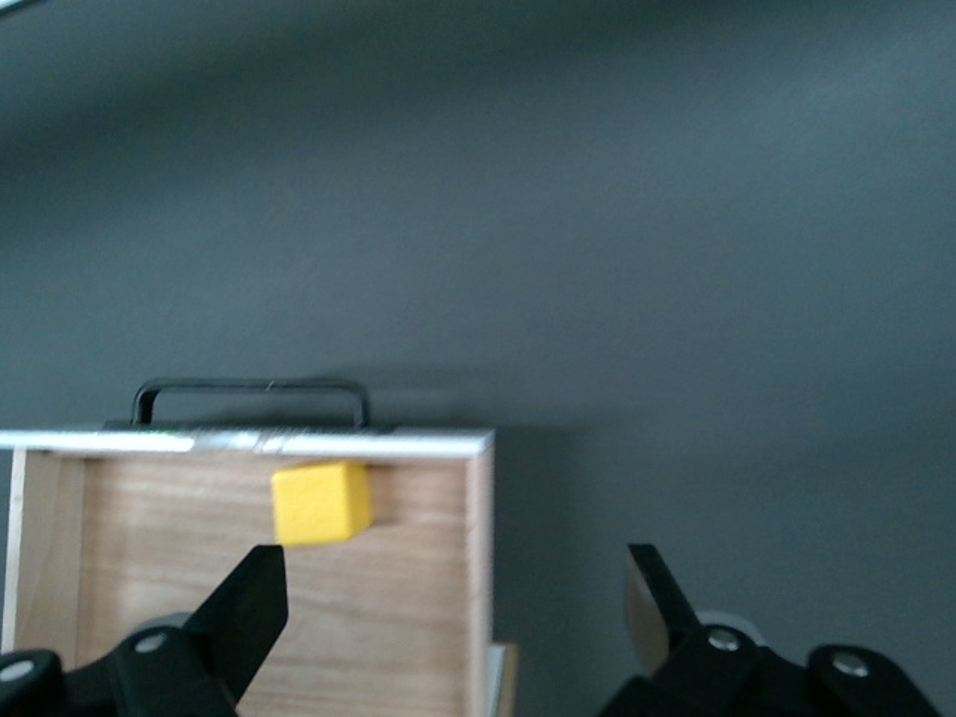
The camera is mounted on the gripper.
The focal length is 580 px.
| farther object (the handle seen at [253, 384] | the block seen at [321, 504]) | The handle. |
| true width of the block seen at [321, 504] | 6.5 centimeters. |
